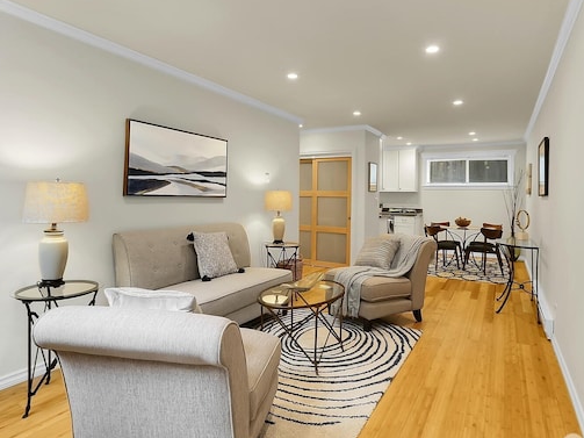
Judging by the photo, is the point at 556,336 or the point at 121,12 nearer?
the point at 121,12

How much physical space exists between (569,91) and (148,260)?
136 inches

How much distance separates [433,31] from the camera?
9.17 feet

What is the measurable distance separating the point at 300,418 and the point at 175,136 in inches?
108

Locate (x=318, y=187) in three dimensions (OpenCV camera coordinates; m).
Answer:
(0.49, -0.58, 6.97)

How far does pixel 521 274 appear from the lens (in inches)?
255

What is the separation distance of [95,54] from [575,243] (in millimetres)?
3743

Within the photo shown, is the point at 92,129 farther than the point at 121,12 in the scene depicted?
Yes

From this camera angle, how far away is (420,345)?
3.30 metres

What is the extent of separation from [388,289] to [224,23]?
2656 millimetres

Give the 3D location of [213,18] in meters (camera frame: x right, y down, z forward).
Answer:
(-0.55, -1.40, 2.65)

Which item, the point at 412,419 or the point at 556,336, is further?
the point at 556,336

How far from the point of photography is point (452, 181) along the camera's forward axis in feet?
28.2

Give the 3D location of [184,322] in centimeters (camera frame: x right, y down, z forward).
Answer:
(-37, 36, 133)

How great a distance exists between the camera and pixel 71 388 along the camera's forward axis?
162cm

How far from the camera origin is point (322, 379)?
105 inches

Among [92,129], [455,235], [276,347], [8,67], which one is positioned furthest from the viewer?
[455,235]

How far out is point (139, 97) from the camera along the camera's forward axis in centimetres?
342

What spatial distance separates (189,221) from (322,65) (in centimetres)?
204

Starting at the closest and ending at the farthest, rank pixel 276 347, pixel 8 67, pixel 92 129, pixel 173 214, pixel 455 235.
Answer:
pixel 276 347, pixel 8 67, pixel 92 129, pixel 173 214, pixel 455 235

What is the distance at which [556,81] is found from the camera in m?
3.31

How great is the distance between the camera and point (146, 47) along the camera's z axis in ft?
10.4

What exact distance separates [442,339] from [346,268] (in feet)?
3.63
